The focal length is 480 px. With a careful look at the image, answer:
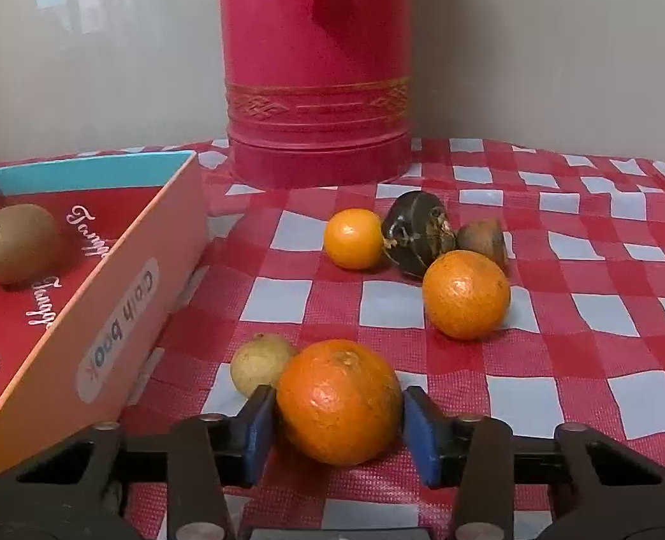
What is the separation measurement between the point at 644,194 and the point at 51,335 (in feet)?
1.190

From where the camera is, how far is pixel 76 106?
1.599 ft

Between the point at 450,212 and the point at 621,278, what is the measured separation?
115mm

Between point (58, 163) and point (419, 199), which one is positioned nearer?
point (419, 199)

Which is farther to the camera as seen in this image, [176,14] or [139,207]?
[176,14]

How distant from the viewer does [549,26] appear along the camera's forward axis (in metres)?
0.383

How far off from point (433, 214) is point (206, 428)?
6.65 inches

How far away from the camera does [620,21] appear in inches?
14.32

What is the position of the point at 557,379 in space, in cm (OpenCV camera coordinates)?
(9.4, 4.5, 17.9)

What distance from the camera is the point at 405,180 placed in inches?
13.90

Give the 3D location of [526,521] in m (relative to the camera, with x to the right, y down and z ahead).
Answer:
(0.060, 0.078, 0.125)

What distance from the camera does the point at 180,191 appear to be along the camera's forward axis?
0.747 ft

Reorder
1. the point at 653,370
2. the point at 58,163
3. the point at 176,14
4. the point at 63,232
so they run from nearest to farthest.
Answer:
1. the point at 653,370
2. the point at 58,163
3. the point at 63,232
4. the point at 176,14

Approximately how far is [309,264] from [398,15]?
19.1cm

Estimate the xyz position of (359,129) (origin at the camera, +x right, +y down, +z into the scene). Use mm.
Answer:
(19, -98, 322)

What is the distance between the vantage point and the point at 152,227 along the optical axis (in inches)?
7.76

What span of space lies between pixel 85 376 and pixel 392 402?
10.2cm

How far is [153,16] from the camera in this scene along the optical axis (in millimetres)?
426

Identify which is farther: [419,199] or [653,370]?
[419,199]

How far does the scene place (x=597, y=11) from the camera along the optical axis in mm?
363

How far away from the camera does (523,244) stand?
10.63 inches

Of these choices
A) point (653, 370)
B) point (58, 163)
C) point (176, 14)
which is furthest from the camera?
point (176, 14)

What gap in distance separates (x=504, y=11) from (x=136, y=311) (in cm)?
41.0
